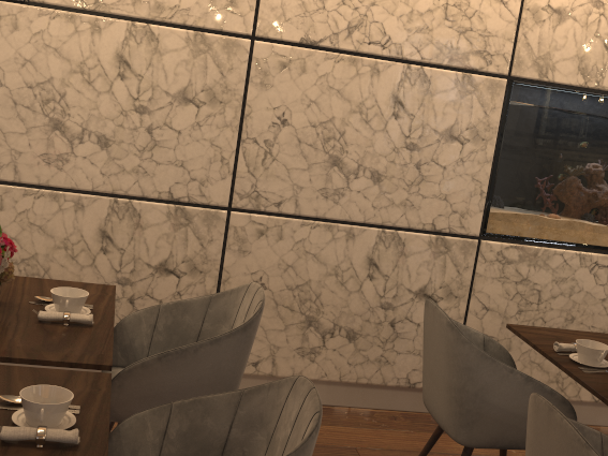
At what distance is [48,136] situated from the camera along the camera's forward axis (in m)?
4.19

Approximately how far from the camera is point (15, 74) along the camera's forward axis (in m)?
4.12

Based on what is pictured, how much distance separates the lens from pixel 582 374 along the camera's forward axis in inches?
131

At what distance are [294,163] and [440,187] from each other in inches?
28.5

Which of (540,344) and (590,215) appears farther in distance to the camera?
(590,215)

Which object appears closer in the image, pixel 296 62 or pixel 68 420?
pixel 68 420

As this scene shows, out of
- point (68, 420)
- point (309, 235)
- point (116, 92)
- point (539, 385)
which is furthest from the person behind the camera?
point (309, 235)

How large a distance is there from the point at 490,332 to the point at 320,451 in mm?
1154

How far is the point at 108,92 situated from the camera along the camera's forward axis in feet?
13.8

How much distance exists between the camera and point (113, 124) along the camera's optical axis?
423 centimetres

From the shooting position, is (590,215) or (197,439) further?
(590,215)

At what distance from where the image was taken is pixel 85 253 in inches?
170

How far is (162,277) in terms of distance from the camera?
4.41 metres

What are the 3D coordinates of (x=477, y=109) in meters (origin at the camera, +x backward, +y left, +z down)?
(-4.53, -0.83, -0.56)

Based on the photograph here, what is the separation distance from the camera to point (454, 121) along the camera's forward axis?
4.52 metres

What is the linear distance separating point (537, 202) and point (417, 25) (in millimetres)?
1072

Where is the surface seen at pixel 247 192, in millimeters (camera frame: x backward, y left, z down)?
(-4403, 264, -165)

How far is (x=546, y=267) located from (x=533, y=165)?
520 millimetres

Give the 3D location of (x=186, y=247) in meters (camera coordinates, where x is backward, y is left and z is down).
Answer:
(-4.40, 0.55, 0.09)

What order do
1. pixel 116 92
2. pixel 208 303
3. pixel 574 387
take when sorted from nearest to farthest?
pixel 208 303, pixel 116 92, pixel 574 387

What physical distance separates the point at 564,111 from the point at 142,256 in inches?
84.8

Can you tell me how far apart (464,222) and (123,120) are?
1697mm

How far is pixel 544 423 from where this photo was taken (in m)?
2.50
